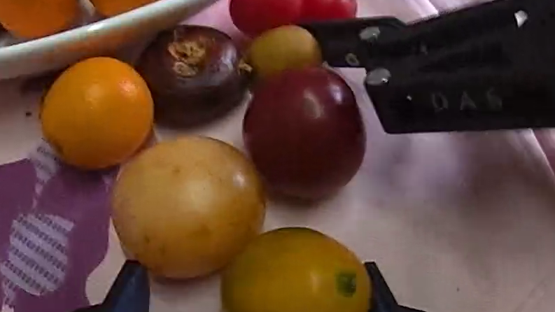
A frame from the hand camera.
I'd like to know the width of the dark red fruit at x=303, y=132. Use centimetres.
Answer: 3.6
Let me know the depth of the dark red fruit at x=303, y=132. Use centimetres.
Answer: 11.9
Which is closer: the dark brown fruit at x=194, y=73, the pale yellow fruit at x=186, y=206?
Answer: pale yellow fruit
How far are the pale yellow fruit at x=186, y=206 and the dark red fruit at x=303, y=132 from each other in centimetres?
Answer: 3.8
